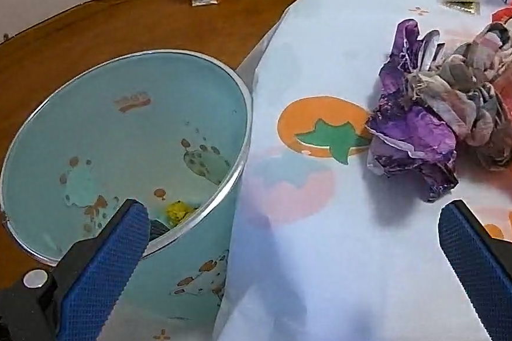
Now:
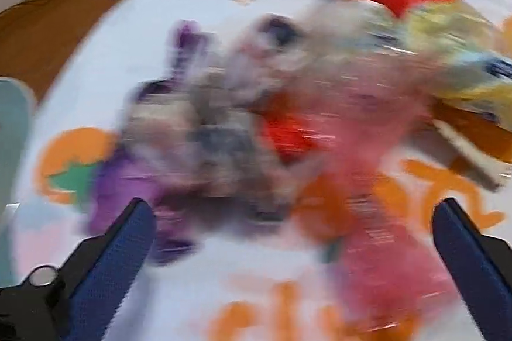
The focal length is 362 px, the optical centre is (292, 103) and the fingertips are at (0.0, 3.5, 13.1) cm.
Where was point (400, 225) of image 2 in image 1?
out of view
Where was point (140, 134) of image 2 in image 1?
[434, 92]
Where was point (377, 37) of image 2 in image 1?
out of view
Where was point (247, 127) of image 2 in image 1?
[497, 95]
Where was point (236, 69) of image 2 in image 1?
[481, 56]
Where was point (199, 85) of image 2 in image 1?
[454, 65]
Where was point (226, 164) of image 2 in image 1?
[489, 119]
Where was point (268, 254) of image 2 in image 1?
[498, 192]
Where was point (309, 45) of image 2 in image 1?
out of view
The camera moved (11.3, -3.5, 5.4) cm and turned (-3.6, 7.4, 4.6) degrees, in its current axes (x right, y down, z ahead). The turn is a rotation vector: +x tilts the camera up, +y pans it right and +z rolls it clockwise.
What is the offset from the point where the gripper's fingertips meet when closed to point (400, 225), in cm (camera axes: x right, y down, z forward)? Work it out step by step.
Same point in image 1: out of view, so can't triangulate
Depth by eye ≈ 13.5 cm
Right of the camera ≈ 4.3 cm
Down from the camera ≈ 4.9 cm
From the fingertips = (right, down, depth) - fingertips = (4.3, 4.9, 13.5) - (0.0, 3.5, 13.1) = (4.3, 1.4, 0.4) cm
Would closing now pinch that exact spot? maybe
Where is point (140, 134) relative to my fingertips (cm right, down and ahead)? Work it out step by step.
Same point in image 1: (434, 92)
Lens distortion: too large to triangulate
Depth by eye ≈ 13.9 cm
Right of the camera ≈ -6.2 cm
Down from the camera ≈ 1.3 cm
From the fingertips = (right, down, depth) - fingertips = (-6.2, 1.3, 13.9) - (0.0, 3.5, 13.1) = (-6.2, -2.2, 0.8) cm
Would closing now pinch that exact spot? no
